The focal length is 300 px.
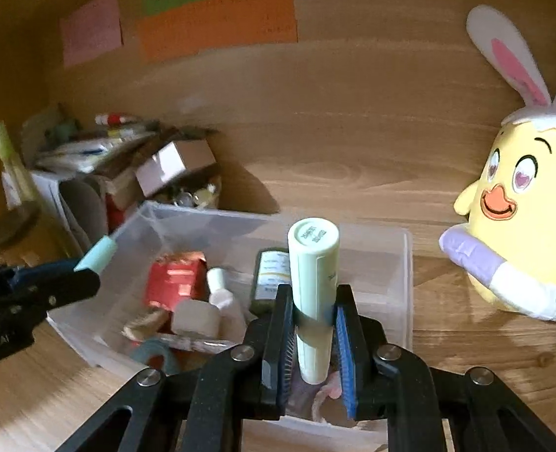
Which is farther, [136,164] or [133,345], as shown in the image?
[136,164]

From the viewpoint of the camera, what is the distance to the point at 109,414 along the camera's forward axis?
0.052 m

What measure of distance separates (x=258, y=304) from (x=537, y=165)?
23.5cm

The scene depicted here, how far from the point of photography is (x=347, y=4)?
0.750 ft

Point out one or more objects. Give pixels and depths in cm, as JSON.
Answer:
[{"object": "light green tube", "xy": [313, 278], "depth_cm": 9.4}, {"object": "teal bottle", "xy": [96, 255], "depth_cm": 17.8}]

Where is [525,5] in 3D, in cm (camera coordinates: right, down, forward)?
(23.0, -21.5, 15.6)

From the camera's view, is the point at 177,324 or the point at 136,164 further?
the point at 136,164

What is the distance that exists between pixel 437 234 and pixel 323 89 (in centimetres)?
21.0

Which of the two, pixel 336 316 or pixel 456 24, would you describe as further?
pixel 456 24

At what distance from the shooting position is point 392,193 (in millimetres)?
333

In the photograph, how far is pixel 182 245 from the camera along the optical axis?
318 millimetres

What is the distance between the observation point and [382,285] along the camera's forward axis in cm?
26.1

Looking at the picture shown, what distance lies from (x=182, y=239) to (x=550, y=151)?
0.343 meters

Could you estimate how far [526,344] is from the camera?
0.602ft

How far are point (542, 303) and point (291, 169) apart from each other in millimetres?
295

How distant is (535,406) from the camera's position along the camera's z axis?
0.449 ft

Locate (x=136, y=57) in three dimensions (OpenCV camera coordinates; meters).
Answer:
(-0.192, -0.217, 0.323)

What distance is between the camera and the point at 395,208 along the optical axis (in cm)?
34.2
